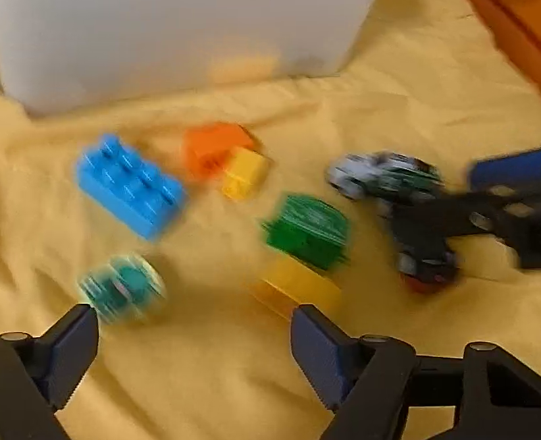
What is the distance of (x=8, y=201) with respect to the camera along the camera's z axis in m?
0.20

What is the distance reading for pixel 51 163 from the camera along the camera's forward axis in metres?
0.22

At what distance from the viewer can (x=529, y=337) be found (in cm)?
22.5

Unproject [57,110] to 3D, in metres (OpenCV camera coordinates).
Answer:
(-0.114, -0.060, 0.245)

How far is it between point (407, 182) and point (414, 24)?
24.0 cm

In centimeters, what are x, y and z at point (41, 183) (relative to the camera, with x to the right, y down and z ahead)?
(-10.7, -1.7, 21.3)

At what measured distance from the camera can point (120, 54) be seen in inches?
9.33

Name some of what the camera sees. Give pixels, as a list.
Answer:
- yellow brick (295, 292)

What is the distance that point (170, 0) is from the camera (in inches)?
8.76

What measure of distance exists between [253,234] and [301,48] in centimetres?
14.0

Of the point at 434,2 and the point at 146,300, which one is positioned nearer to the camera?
the point at 146,300

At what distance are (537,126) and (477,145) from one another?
87mm

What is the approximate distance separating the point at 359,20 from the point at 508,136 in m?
0.14

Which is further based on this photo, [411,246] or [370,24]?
[370,24]

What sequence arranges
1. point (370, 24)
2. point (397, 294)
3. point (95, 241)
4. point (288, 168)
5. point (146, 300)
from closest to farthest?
point (146, 300) → point (95, 241) → point (397, 294) → point (288, 168) → point (370, 24)

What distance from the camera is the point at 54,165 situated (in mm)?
220

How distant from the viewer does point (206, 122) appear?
0.833 feet

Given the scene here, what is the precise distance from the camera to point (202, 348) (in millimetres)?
188
